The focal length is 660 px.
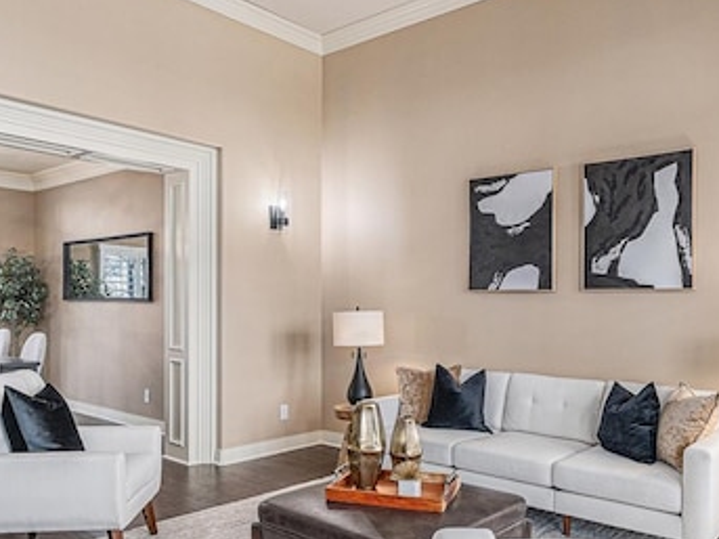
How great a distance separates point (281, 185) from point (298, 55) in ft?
4.02

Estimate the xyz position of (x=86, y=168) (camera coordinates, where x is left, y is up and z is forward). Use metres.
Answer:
(3.24, 1.19, 8.09)

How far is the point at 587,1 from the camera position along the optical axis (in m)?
4.47

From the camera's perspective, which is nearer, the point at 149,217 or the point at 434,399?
the point at 434,399

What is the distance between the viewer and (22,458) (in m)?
3.12

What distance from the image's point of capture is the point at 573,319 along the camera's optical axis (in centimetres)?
442

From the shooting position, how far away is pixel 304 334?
6047 mm

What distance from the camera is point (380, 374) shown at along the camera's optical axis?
559 centimetres

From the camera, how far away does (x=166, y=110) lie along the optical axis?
508 cm

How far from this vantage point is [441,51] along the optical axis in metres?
5.32

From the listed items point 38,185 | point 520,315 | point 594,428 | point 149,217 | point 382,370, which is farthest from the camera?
point 38,185

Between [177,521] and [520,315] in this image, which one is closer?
[177,521]

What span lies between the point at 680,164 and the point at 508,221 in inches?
48.6

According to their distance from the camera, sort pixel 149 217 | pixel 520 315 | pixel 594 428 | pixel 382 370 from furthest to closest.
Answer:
pixel 149 217 → pixel 382 370 → pixel 520 315 → pixel 594 428

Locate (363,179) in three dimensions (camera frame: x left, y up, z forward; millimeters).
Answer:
(-49, 790, 5831)

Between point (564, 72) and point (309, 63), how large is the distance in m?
2.54

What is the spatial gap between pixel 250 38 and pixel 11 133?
2152 mm

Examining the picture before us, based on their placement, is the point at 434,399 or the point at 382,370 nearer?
the point at 434,399

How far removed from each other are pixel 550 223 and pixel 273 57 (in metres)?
2.90

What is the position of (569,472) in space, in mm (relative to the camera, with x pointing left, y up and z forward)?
(-1143, -1107, 3474)

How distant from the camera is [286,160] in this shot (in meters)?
5.93

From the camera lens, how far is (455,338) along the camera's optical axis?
5.10 m

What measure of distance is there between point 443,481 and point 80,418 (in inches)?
230
